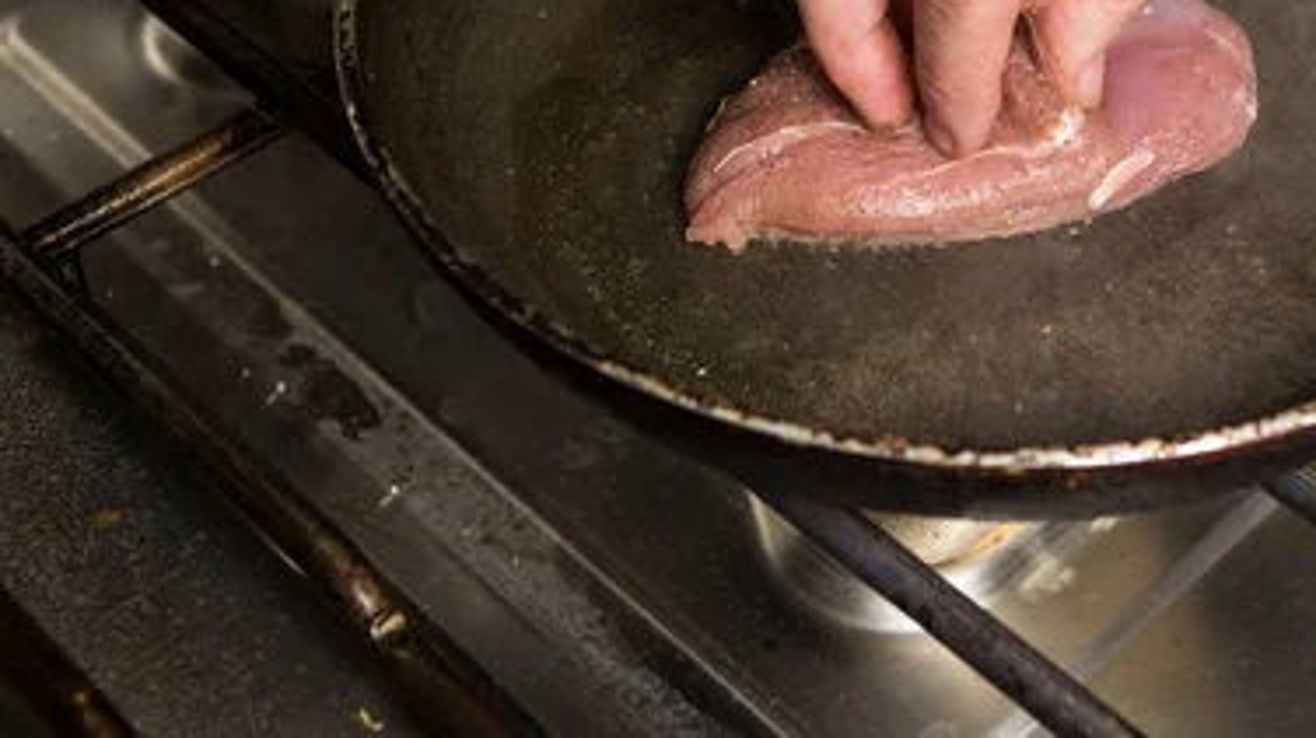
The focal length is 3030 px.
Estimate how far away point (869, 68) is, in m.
0.689
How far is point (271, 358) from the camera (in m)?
0.758
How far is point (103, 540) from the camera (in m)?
0.647
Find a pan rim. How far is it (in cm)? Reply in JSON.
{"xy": [932, 456], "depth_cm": 57.3}
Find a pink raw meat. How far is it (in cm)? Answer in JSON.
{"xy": [995, 187], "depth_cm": 71.0}
